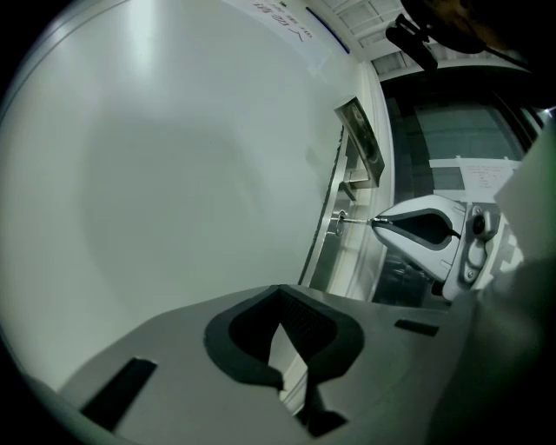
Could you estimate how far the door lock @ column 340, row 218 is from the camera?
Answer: 18.0 cm
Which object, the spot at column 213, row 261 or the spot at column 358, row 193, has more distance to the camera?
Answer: the spot at column 358, row 193
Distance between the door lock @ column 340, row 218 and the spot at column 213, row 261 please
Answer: 16.9 cm
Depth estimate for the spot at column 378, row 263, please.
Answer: 23.1 cm
